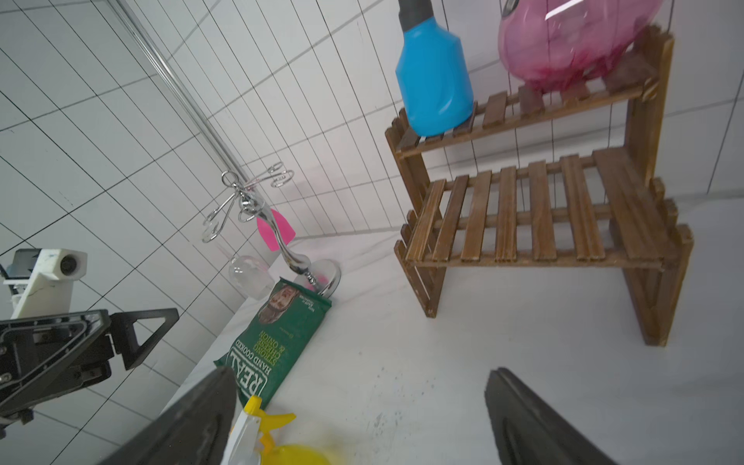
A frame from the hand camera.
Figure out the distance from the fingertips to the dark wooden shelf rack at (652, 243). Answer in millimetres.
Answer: It measures 341 mm.
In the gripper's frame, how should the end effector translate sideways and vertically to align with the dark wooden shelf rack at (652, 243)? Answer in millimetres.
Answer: It's 293 mm right and 38 mm down in the gripper's frame.
